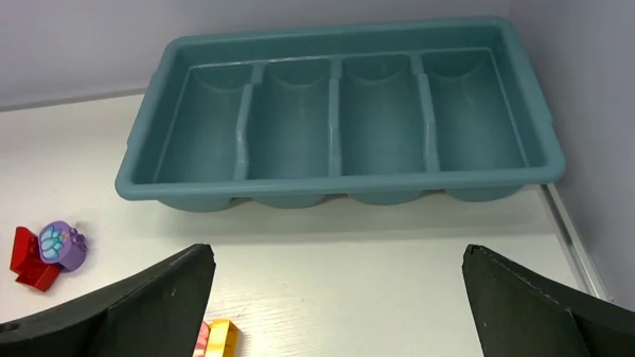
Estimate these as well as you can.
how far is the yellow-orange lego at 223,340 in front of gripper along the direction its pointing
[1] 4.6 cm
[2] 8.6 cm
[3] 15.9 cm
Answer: 2
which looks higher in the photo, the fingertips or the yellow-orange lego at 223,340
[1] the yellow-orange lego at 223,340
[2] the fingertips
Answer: 2
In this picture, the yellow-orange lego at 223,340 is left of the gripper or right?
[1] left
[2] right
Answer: 1
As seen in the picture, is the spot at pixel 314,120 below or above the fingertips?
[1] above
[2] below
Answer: 1
